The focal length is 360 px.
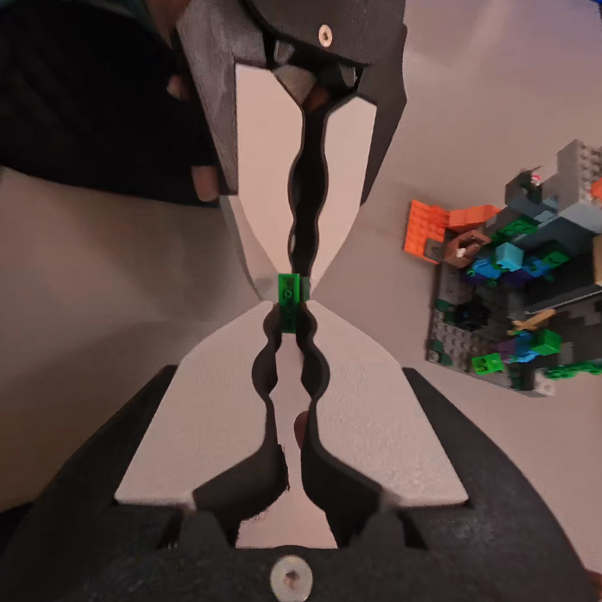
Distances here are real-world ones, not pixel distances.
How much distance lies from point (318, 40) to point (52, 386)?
7.84 inches

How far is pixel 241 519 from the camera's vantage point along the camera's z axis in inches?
2.80

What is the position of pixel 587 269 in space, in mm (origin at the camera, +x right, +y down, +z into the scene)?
(196, -20, 253)

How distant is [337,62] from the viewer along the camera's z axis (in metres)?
0.143

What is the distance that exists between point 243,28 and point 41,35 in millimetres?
187

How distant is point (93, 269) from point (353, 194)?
15.5 centimetres

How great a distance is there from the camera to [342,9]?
13.5 centimetres

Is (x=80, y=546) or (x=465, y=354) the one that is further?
(x=465, y=354)

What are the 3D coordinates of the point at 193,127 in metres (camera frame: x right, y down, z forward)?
(-0.070, -0.110, 0.239)

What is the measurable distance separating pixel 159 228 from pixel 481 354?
0.799 feet

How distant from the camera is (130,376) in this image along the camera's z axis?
7.65 inches

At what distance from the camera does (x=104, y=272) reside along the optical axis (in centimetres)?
20.9

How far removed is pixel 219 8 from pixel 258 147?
3.9 centimetres

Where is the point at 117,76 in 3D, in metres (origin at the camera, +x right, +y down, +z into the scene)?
(-0.116, -0.139, 0.233)

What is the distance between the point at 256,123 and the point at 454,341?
0.676 feet

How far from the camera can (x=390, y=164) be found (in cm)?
30.9

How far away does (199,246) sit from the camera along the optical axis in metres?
0.233

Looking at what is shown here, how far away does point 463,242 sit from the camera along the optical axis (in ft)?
0.906

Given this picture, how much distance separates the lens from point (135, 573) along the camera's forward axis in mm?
46
